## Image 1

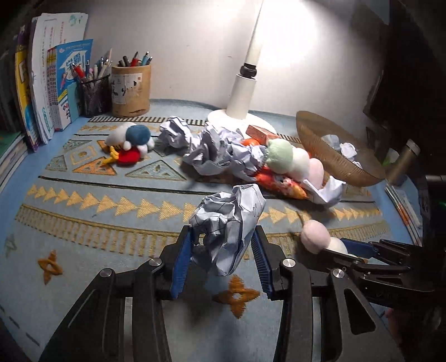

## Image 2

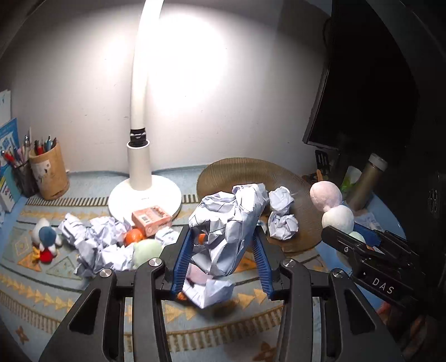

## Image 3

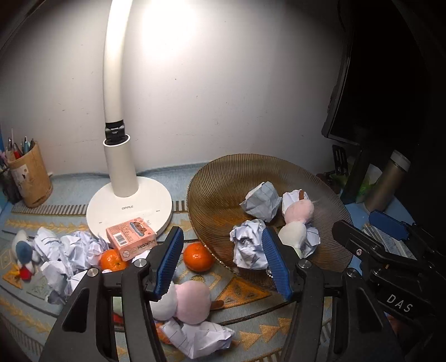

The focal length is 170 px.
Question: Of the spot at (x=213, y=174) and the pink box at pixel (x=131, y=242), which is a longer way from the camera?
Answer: spot at (x=213, y=174)

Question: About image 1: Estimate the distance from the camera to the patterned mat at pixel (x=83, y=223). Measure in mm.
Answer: 146

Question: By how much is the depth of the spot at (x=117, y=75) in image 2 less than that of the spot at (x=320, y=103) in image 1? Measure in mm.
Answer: 166

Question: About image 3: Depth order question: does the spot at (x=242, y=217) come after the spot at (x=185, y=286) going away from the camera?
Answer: yes

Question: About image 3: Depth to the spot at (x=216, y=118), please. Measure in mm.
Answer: 309

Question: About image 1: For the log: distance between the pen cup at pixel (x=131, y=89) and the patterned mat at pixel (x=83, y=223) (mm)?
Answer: 281

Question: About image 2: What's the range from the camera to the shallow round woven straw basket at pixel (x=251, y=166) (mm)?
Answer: 421

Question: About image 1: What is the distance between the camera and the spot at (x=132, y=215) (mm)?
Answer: 171

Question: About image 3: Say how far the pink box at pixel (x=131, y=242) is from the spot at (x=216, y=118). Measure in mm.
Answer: 256

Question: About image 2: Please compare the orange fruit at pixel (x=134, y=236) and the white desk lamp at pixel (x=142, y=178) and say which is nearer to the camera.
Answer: orange fruit

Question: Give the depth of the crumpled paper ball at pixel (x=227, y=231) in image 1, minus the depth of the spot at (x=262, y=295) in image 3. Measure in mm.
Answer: -94

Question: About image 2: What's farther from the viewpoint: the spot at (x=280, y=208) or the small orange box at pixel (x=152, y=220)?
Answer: spot at (x=280, y=208)

